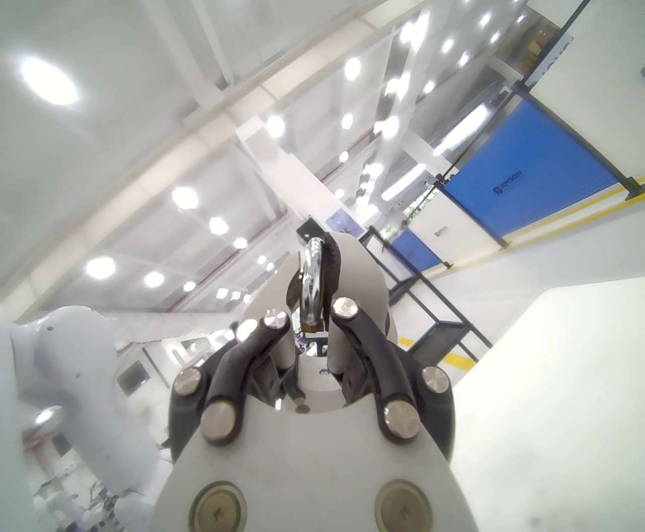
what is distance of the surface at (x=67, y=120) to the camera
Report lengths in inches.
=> 82.4
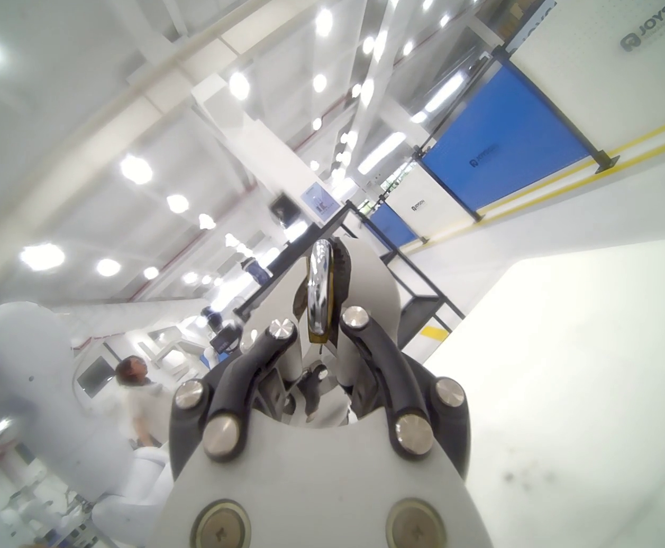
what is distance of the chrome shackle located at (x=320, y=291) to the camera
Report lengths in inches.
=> 4.0
